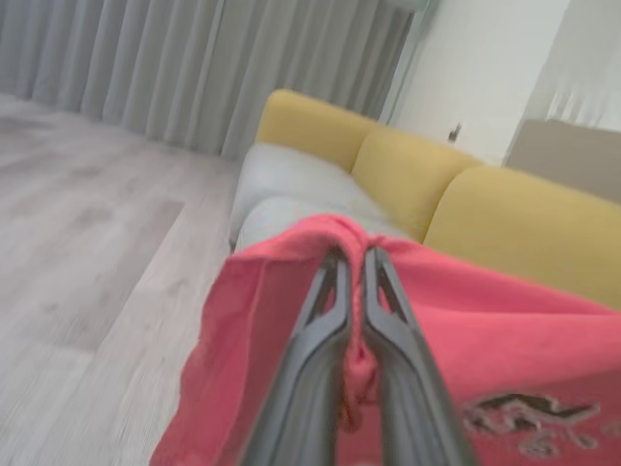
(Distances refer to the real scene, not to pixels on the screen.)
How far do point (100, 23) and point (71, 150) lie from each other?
1247 millimetres

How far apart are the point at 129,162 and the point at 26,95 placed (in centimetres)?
132.8

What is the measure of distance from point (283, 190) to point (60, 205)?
85.1 centimetres

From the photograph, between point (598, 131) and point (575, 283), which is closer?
point (575, 283)

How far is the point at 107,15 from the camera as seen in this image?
3020mm

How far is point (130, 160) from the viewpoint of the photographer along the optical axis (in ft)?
8.25

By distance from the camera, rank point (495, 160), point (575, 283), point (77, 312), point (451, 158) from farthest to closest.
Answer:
1. point (495, 160)
2. point (451, 158)
3. point (77, 312)
4. point (575, 283)

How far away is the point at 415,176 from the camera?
65.80 inches

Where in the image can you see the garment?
[559, 345]

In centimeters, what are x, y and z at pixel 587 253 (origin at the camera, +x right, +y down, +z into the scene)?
(55.9, 4.2, 78.9)

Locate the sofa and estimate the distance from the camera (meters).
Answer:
(576, 243), 0.827 meters

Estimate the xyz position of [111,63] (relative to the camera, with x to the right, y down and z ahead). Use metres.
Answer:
(-1.432, -1.230, 3.145)

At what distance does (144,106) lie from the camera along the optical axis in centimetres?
322.4

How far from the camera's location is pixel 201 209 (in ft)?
6.86

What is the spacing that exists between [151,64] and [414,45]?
1950 mm

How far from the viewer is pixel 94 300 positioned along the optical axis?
1.15 meters

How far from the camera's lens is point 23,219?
144.7 centimetres

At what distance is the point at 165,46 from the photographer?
10.157 ft
